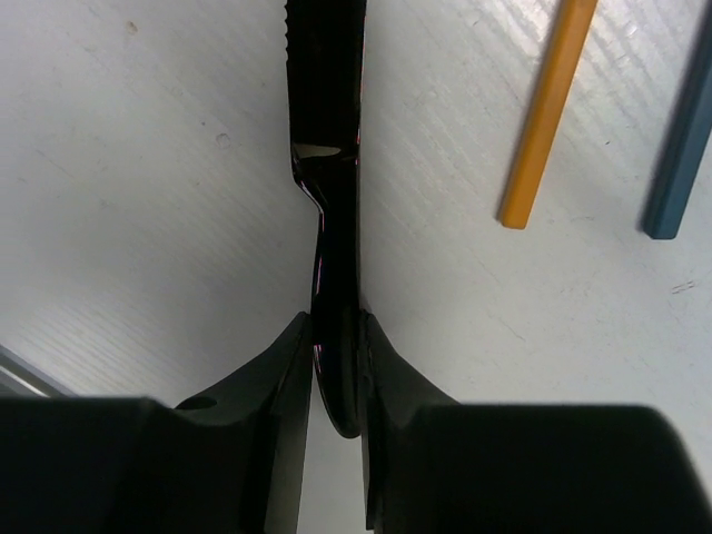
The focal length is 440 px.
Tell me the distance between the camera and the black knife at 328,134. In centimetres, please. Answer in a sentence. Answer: It's roughly 11.2 centimetres from the lens.
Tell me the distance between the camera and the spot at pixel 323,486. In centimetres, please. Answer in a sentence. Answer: It's roughly 19.9 centimetres from the lens.
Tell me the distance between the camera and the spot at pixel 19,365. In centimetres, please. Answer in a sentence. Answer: It's roughly 17.6 centimetres from the lens.
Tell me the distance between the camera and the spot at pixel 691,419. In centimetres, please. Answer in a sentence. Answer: It's roughly 15.8 centimetres from the lens.
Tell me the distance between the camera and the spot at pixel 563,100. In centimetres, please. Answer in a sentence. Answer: It's roughly 10.5 centimetres from the lens.
